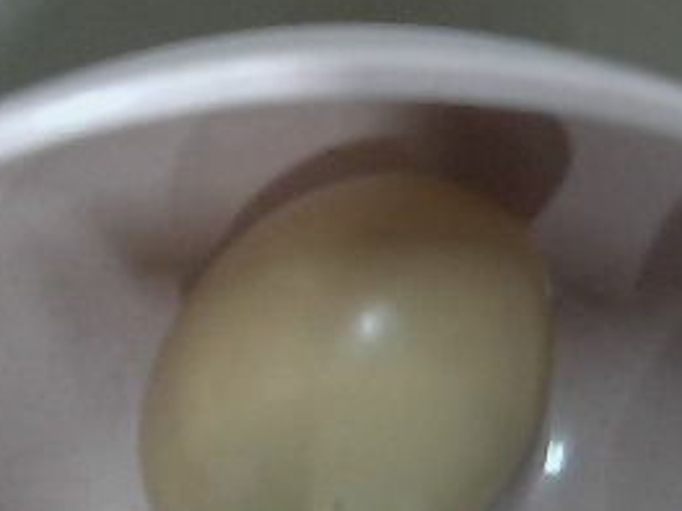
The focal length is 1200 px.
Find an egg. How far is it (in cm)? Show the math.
Pixel: (348, 395)
Endpoints: (172, 330), (532, 449)
Size in the image = √((532 - 172)² + (449 - 330)²) = 379 px
True size ≈ 4.6 cm
Depth = focal length × true size / size in the image = 1200 × 4.6 / 379 = 14.6 cm
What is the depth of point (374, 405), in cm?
13.2
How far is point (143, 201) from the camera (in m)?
0.146
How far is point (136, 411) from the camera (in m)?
0.163
